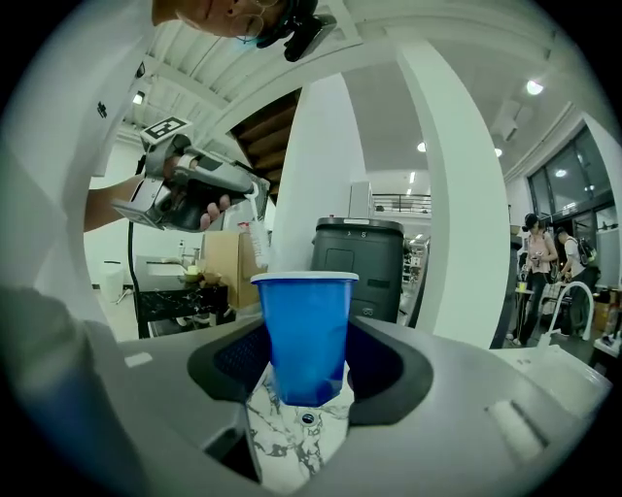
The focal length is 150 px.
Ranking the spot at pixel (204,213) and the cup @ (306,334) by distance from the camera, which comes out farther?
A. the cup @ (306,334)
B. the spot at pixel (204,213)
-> B
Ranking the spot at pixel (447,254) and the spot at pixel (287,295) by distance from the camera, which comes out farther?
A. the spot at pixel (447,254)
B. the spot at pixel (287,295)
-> A
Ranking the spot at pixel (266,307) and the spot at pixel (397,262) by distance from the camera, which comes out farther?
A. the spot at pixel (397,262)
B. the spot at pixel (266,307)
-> A
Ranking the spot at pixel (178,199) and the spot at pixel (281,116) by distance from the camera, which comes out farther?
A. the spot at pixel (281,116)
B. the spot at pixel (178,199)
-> A
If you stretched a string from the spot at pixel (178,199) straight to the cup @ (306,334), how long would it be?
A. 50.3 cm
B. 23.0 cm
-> B
